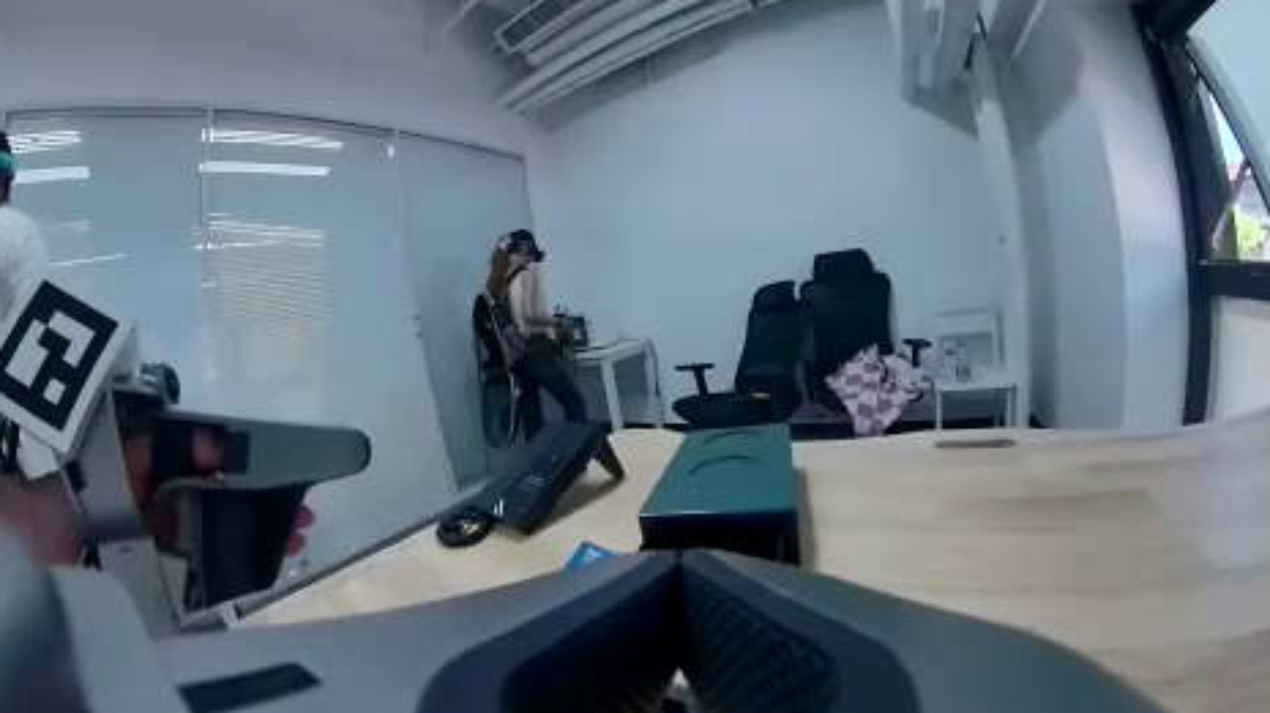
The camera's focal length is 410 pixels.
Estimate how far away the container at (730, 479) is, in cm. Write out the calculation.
Physical size ≈ 14.6 cm
Opposite edges: (651, 493), (796, 493)
Size in the image = 796 - 651 = 145 px
Distance from the camera = focal length * physical size / size in the image = 410 * 14.6 / 145 = 41.3 cm
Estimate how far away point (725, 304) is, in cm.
270.5
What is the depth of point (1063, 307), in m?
1.480
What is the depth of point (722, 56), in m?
2.451
